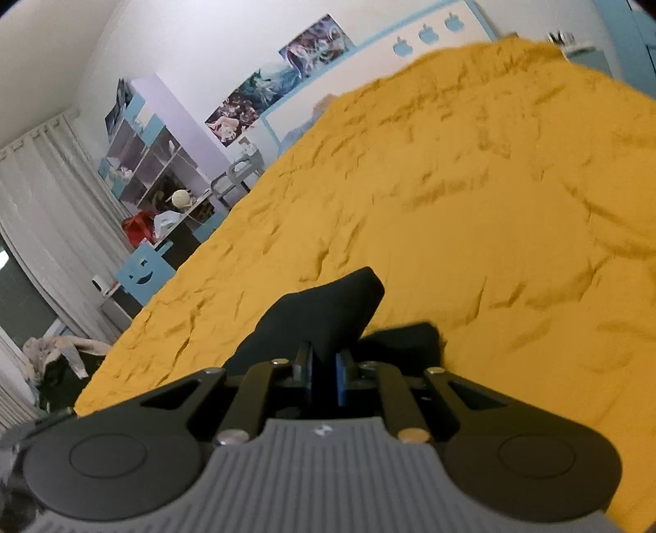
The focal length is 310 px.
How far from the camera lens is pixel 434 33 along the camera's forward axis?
1161mm

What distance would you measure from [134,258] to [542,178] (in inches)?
86.49

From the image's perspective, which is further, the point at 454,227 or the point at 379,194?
the point at 379,194

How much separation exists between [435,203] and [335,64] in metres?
1.632

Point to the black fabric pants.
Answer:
(328, 312)

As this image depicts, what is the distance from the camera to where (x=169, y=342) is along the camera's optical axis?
0.607 meters

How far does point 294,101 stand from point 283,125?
0.189 metres

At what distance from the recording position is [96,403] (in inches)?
23.44

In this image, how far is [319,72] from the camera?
5.162 feet

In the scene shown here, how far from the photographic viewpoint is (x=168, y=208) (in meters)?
2.494

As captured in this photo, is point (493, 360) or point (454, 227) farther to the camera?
point (454, 227)

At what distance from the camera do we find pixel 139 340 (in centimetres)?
75.1

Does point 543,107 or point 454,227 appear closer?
point 454,227

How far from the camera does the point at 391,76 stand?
1159 millimetres

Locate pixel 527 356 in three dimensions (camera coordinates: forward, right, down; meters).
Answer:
(0.155, 0.125, 0.049)

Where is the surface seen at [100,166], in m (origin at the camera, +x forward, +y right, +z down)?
(2.274, -2.199, -1.087)

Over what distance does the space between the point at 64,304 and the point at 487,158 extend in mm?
2833

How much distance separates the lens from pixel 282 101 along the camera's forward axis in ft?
5.790
